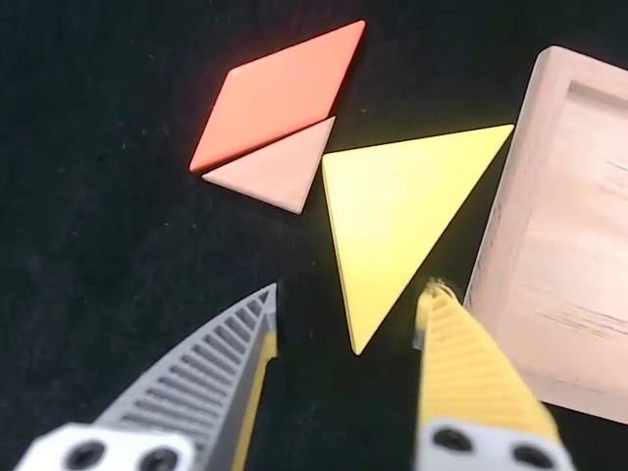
> Compute the depth of point (614, 210) in camera coordinates. (Unit: centimeters) Round it. Return JSON.
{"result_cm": 16}
> Compute the depth of the wooden tray @ (520, 187) in camera coordinates. (Unit: centimeters) Round it. Return JSON.
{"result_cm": 16}
> Compute the depth of the pink triangle @ (276, 172) in camera coordinates. (Unit: centimeters) Round it. Return JSON.
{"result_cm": 14}
> Compute the depth of the yellow triangle @ (392, 217) in camera coordinates. (Unit: centimeters) Round it. Return JSON.
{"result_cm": 15}
> Compute the depth of point (431, 88) in camera coordinates. (Unit: centimeters) Round it. Return JSON.
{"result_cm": 16}
> Compute the depth of point (276, 24) in camera coordinates. (Unit: centimeters) Round it. Return JSON.
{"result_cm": 15}
> Measure the wooden tray @ (520, 187) to the yellow triangle @ (392, 217), straight line. (Unit: centimeters) Round it. Return JSON.
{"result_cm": 5}
> Please tell me the depth of point (391, 366) as seen from the camera. (Unit: centimeters) Round it. Return JSON.
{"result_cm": 16}
